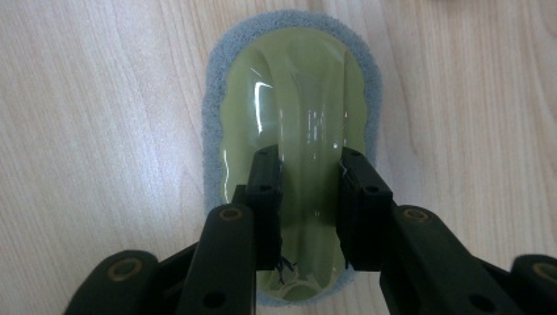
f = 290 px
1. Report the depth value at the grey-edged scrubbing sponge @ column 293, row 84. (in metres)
0.093 m
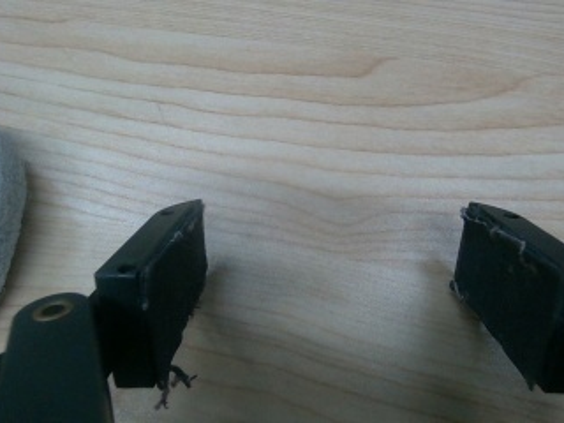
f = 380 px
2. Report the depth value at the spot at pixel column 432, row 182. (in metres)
0.135 m
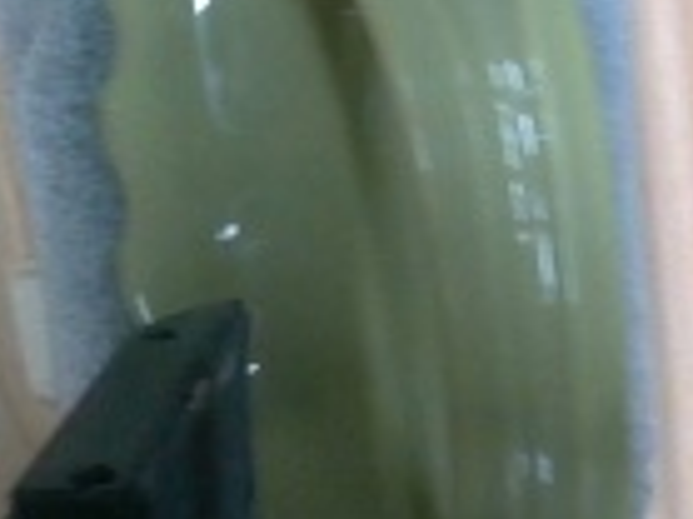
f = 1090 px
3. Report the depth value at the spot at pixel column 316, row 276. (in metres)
0.102 m
